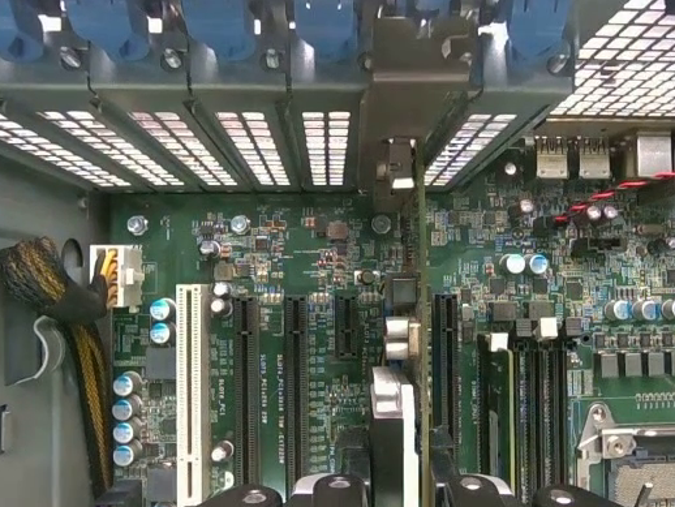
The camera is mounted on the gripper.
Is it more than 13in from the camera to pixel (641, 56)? no
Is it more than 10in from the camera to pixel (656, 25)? no
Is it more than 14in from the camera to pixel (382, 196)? no
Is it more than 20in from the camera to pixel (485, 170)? no
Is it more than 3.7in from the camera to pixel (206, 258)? yes
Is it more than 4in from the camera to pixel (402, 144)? yes
